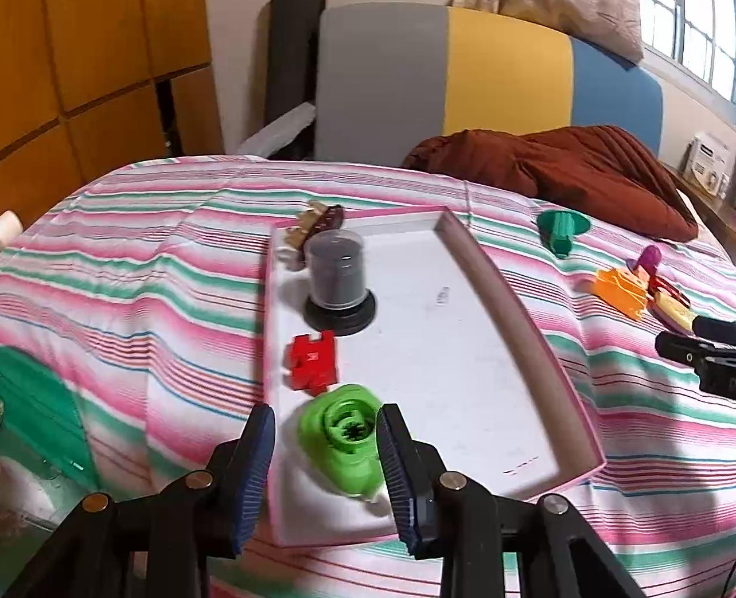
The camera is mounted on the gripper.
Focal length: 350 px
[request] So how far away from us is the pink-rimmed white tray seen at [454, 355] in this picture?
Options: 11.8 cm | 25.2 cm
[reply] 25.2 cm
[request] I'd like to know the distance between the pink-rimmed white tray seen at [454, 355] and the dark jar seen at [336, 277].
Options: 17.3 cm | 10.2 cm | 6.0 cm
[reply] 10.2 cm
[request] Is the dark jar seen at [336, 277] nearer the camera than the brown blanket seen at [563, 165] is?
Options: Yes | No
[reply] Yes
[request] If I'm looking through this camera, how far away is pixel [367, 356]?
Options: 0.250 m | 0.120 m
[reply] 0.250 m
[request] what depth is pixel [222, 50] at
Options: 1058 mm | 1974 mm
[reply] 1058 mm
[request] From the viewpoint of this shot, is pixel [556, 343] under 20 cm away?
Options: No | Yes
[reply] No
